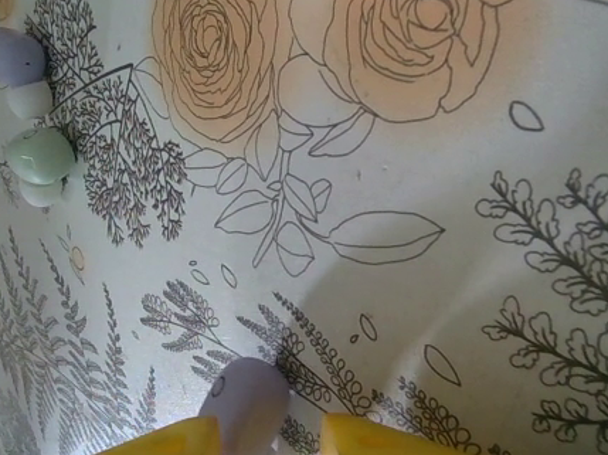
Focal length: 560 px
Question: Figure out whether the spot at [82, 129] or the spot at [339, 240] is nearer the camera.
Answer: The spot at [339, 240].

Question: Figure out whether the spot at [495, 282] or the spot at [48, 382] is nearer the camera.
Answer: The spot at [495, 282].

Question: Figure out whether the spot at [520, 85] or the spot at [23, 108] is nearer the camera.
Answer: The spot at [520, 85].

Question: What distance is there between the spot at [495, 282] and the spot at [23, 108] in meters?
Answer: Approximately 0.131m.

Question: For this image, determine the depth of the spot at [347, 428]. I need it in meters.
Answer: Approximately 0.083m.

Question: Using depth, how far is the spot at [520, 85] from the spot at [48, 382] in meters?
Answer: Approximately 0.200m.

